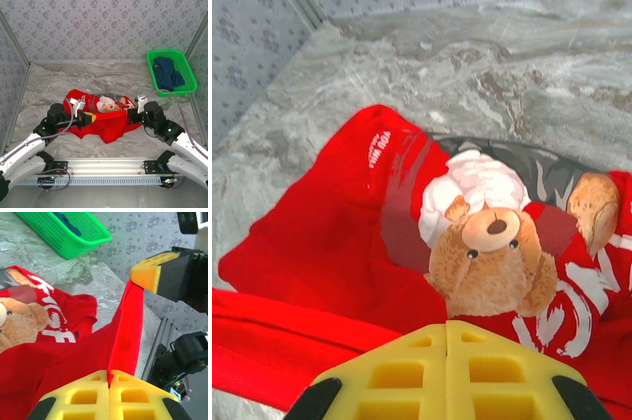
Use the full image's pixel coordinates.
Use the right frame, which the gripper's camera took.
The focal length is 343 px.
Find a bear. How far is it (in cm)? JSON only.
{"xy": [496, 254], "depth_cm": 29.5}
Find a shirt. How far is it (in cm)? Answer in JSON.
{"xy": [318, 245], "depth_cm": 38.0}
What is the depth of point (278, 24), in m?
0.746
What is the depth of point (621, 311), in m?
0.244
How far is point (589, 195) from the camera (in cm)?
26.2
